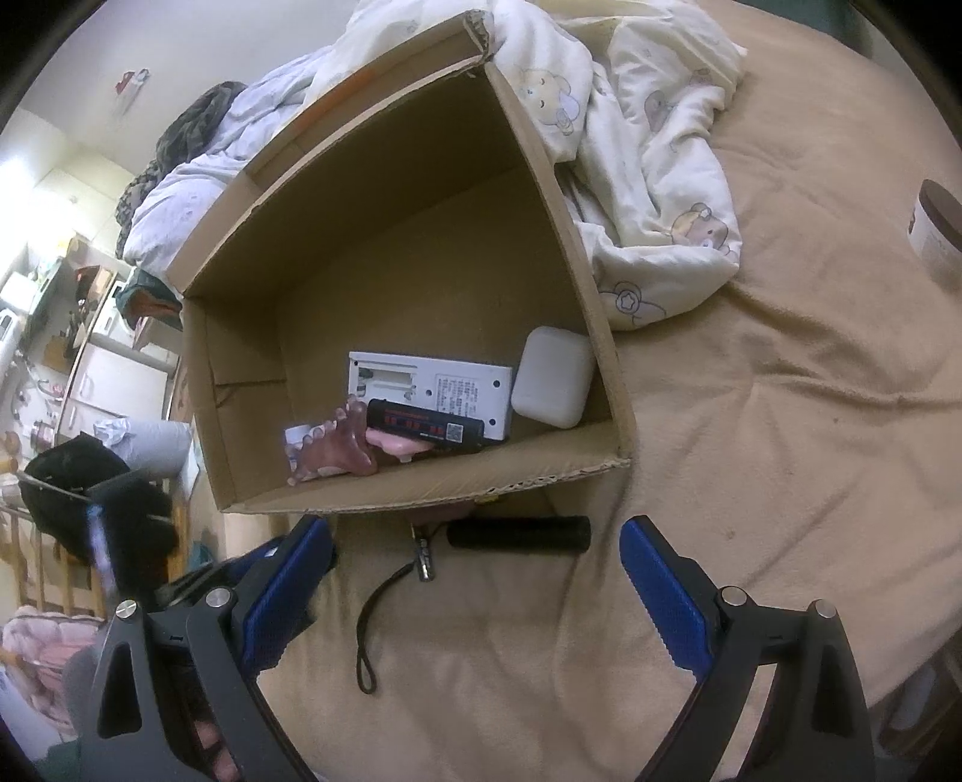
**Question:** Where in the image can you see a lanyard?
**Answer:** column 363, row 618

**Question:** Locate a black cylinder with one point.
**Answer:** column 523, row 533

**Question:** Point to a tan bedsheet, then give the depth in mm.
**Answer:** column 781, row 421, 152 millimeters

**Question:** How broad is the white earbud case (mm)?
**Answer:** Maybe 42 millimeters.

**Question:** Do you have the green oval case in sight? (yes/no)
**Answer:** no

